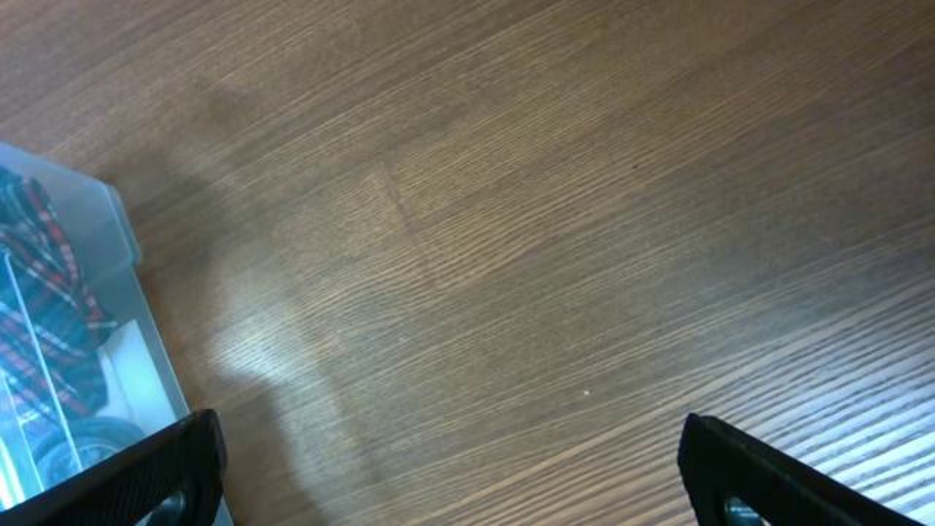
L/R of the plaid cloth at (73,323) w.r.t. gripper: Left.
the plaid cloth z-depth: 27.4 cm.
